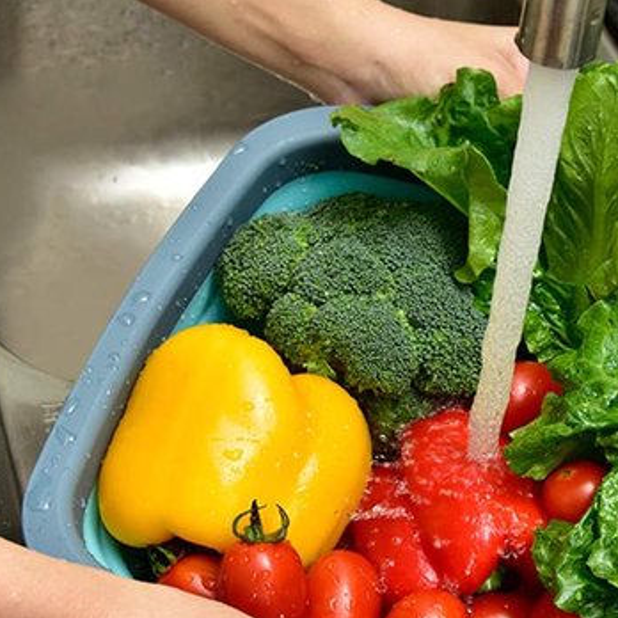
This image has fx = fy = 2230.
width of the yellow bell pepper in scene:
88 mm
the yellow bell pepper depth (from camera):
752 mm
